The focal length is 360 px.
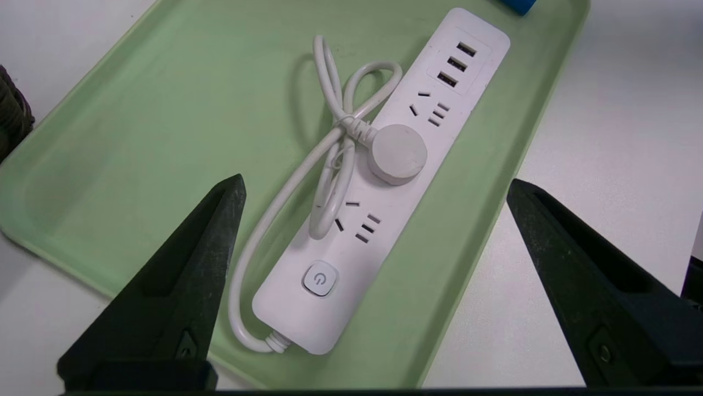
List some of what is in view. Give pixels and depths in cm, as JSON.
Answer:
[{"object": "white power strip", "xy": [382, 187], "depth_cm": 19.9}, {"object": "green tray", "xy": [138, 138], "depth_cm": 22.5}]

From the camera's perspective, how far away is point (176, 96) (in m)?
0.235

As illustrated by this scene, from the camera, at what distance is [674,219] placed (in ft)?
0.826

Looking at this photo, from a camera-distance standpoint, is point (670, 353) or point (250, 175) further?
point (250, 175)

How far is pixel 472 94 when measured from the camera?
0.731ft

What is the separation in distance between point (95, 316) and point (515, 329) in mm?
249

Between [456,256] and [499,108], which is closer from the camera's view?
[456,256]

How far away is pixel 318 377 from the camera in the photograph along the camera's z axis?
199 mm

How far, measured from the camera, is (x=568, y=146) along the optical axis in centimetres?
25.8

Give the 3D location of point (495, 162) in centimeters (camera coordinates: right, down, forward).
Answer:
(10.1, -2.6, 24.7)

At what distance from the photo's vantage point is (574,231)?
0.307ft

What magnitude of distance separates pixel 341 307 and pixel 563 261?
4.56 inches

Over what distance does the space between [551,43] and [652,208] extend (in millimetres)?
146

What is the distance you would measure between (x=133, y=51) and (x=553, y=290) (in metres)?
0.275

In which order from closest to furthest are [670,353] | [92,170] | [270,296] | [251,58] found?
[670,353] → [270,296] → [92,170] → [251,58]

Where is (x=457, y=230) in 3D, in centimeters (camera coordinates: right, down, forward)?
(7.0, 2.0, 23.2)

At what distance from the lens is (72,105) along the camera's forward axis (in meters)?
0.218

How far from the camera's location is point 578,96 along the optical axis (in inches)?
10.66
